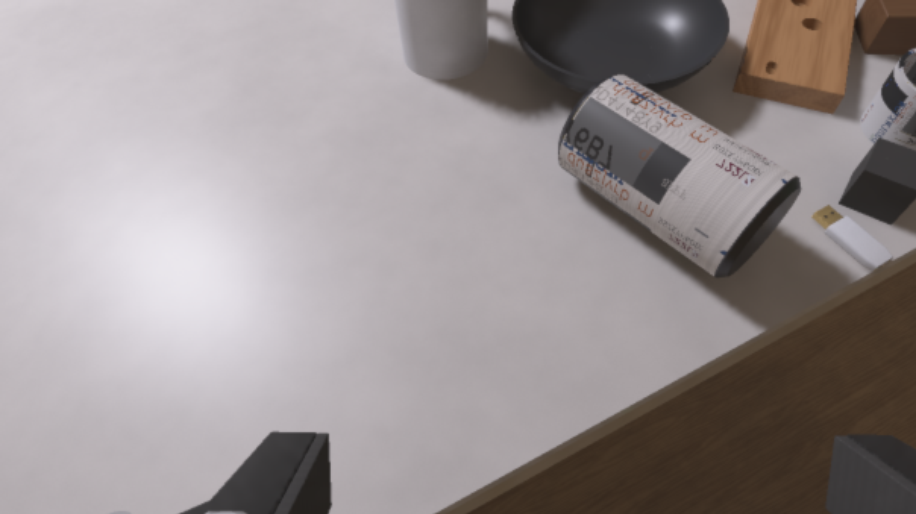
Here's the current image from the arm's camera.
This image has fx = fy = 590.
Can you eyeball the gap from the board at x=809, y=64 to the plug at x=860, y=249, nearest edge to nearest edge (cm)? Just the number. 8.9
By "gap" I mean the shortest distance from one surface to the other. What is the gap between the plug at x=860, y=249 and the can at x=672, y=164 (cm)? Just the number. 3.5
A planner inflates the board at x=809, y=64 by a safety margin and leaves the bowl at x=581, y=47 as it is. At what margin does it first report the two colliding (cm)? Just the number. 2.4
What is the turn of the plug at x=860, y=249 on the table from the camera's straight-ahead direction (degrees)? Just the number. 25
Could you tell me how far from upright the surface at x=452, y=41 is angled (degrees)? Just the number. 0
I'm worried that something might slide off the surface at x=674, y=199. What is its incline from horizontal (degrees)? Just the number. 60
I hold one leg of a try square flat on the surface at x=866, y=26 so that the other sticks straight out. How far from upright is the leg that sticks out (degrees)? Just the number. 90
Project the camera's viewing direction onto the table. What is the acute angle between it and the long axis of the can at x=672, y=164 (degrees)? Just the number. 37
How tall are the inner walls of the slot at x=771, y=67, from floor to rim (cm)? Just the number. 0.5
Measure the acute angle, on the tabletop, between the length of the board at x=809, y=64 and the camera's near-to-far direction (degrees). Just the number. 28
